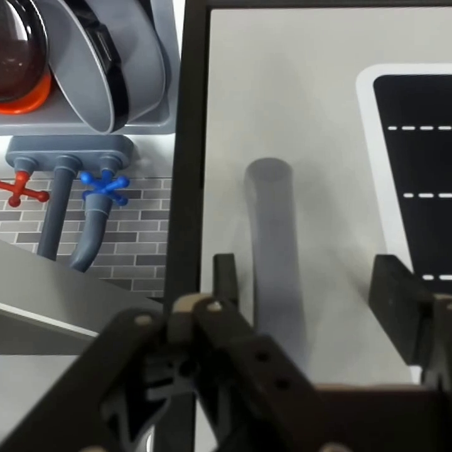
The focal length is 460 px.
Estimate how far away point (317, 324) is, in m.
0.168
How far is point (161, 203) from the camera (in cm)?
49.8
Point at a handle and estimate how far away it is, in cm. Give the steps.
Pixel: (274, 238)
Edge pixels: (252, 267), (298, 263)
Apparent size = sqrt((298 - 252)^2 + (267 - 263)^2) = 46 px
Physical size ≈ 1.5 cm
Depth = focal length * physical size / apparent size = 460 * 1.5 / 46 = 15.0 cm
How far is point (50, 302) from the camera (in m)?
0.251
